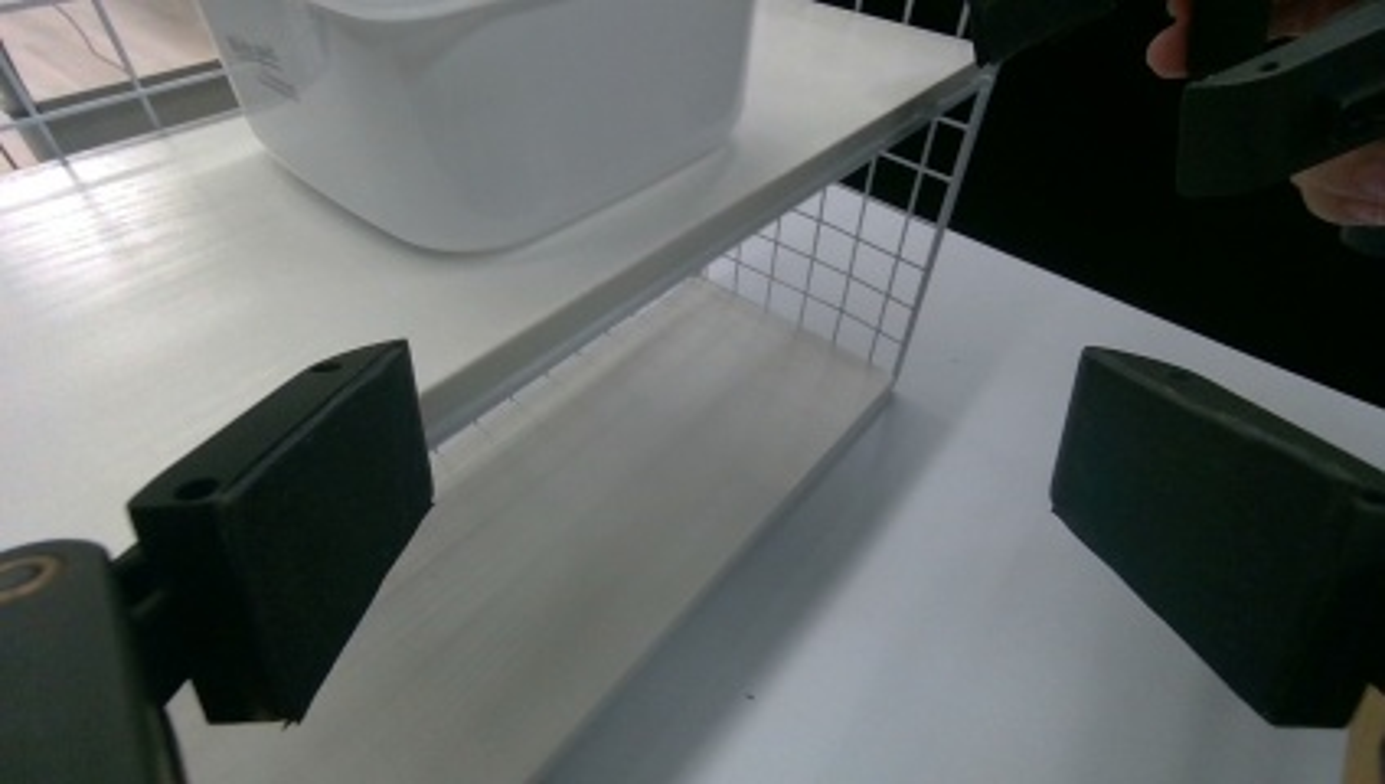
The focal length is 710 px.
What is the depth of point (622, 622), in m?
0.300
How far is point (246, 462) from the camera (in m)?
0.060
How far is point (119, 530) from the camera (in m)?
0.102
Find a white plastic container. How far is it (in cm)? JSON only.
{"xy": [475, 119], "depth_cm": 14.1}
